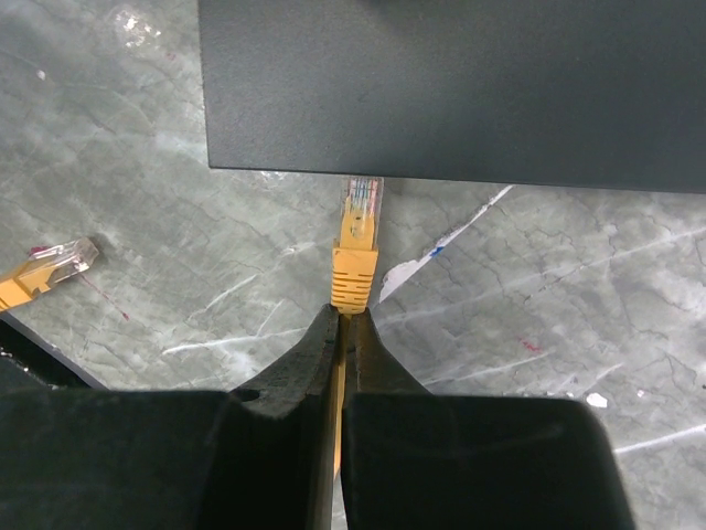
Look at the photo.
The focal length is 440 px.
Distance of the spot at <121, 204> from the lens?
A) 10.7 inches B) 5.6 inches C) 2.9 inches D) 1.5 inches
B)
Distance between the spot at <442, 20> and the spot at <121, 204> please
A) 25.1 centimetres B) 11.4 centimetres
B)
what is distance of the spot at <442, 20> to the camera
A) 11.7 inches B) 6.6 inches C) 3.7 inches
C)
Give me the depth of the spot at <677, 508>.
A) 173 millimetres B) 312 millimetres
A)
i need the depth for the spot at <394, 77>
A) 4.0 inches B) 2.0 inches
A)
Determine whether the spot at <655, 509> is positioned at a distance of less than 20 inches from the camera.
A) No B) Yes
B)
